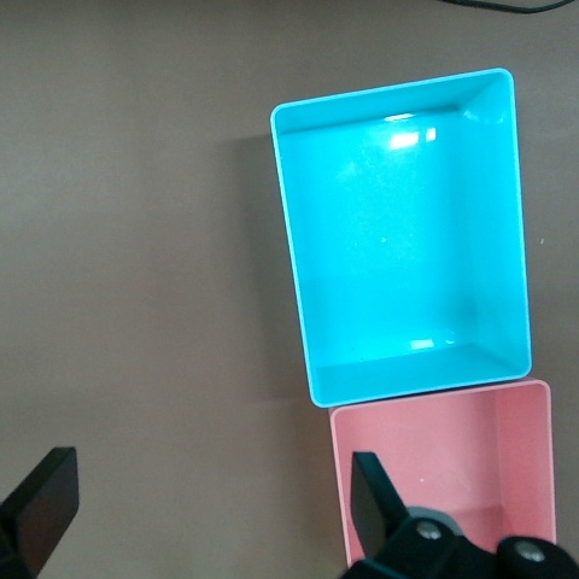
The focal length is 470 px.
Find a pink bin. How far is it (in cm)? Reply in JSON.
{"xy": [465, 452], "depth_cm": 60.7}
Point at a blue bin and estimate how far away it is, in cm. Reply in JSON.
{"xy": [399, 175], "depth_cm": 56.4}
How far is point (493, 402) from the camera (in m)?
0.60
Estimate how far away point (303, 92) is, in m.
0.55
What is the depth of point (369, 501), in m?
0.12
